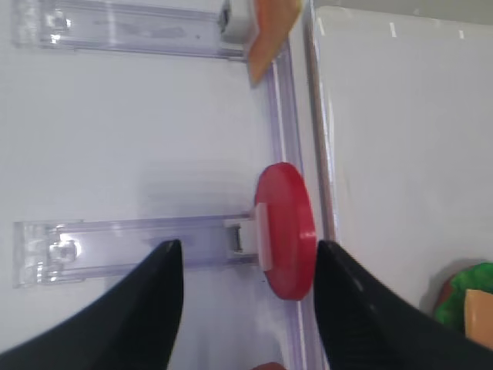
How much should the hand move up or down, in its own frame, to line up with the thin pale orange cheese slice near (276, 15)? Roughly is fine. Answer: You'd move 7cm up.
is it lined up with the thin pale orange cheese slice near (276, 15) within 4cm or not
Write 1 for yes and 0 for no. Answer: 0
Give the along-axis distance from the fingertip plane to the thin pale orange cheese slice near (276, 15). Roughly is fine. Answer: 13cm in the pointing direction.
